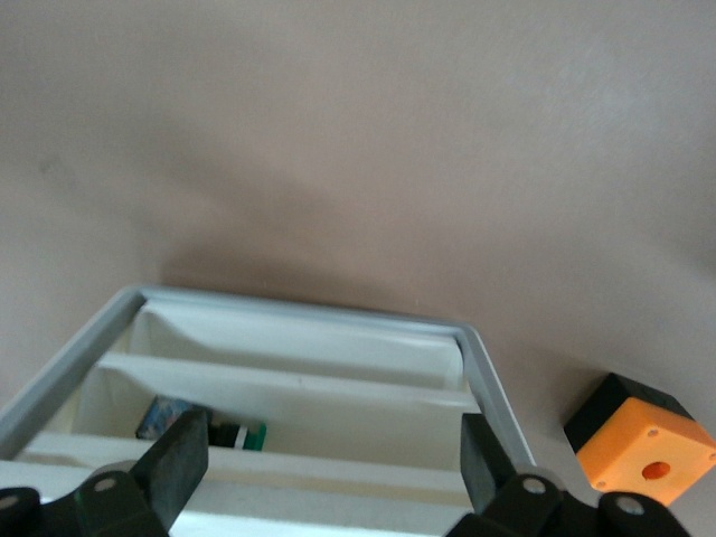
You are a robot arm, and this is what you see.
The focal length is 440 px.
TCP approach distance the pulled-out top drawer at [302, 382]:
11.7 cm
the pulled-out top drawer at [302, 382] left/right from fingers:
Left by 2.8 cm
